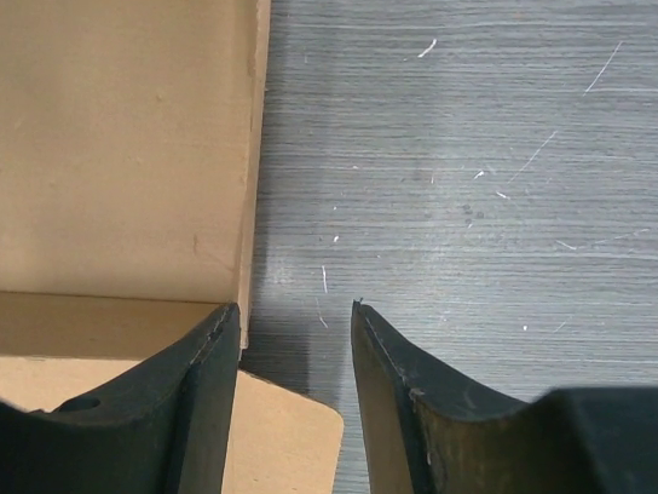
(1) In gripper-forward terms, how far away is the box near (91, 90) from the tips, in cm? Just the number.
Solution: 15.1
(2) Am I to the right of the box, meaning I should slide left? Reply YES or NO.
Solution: YES.
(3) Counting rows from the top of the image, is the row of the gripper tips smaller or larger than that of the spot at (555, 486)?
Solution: Smaller.
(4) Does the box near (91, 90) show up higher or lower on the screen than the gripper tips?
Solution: Higher.
